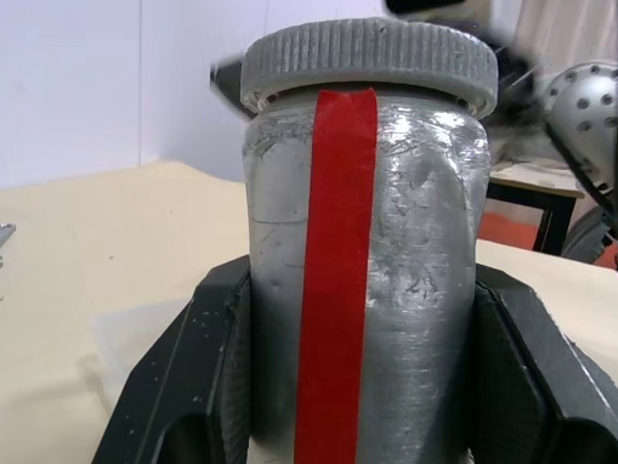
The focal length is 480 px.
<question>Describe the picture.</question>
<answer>A black gripper holds a scuffed grey container above a pale tabletop, with a white wall and blurry equipment in the background.</answer>
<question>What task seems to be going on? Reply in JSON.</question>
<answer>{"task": "gripping a lidded container"}</answer>
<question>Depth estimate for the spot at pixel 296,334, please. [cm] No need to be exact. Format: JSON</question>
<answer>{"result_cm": 7}</answer>
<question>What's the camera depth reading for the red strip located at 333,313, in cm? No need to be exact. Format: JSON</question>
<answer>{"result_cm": 7}</answer>
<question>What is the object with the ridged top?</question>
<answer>It is a grey, scuffed jar or bottle with a screw-on lid.</answer>
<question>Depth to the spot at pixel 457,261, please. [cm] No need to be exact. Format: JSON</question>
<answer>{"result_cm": 7}</answer>
